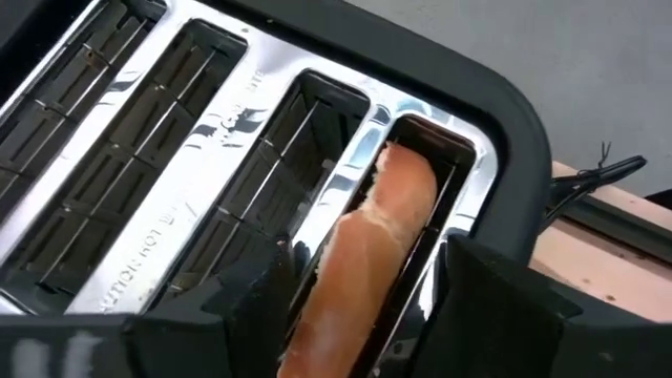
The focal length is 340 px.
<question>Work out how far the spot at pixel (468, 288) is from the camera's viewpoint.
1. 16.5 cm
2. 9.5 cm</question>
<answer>2.</answer>
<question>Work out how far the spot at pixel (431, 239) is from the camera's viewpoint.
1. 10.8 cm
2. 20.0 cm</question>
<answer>1.</answer>
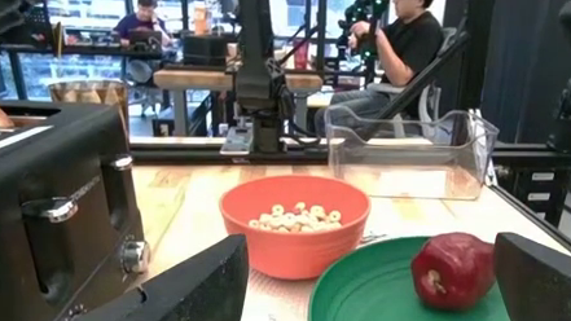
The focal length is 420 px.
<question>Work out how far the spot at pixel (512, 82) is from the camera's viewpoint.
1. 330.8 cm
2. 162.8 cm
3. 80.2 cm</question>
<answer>1.</answer>
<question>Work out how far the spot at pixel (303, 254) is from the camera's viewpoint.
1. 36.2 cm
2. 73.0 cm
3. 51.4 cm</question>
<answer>1.</answer>
